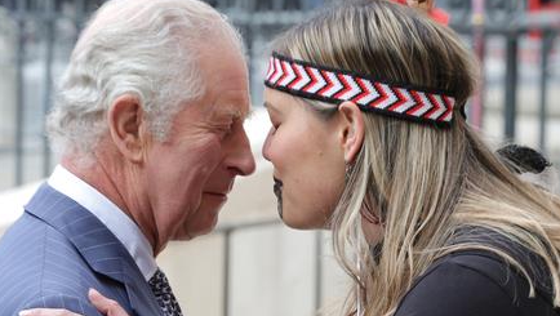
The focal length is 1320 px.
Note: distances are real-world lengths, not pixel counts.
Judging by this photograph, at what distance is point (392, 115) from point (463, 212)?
193 millimetres

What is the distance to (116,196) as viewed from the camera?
7.17ft

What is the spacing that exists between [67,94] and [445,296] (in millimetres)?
705

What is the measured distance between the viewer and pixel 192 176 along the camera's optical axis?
2233mm

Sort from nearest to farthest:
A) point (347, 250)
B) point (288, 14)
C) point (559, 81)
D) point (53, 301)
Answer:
point (53, 301)
point (347, 250)
point (288, 14)
point (559, 81)

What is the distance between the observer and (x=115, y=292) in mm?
2100

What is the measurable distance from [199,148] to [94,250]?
250 millimetres

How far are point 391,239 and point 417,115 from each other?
8.0 inches

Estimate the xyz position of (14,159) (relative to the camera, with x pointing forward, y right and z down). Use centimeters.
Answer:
(791, -159, 1)

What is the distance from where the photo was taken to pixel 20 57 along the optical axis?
277 inches

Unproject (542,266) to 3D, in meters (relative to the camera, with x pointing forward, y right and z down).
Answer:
(2.00, 0.40, 0.16)

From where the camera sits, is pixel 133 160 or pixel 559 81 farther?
pixel 559 81

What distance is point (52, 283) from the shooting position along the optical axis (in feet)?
6.48

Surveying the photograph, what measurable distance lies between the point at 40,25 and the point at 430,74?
5.18 meters

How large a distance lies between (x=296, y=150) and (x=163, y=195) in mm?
235

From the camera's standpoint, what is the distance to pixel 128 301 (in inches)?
83.1

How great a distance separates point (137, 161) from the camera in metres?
2.16

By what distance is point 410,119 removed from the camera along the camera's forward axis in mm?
2133

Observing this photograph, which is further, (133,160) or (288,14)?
(288,14)

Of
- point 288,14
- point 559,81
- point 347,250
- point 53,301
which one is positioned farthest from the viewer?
point 559,81

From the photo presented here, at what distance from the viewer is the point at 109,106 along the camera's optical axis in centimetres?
211

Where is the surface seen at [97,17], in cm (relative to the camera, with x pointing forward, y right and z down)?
(216, -30, -23)
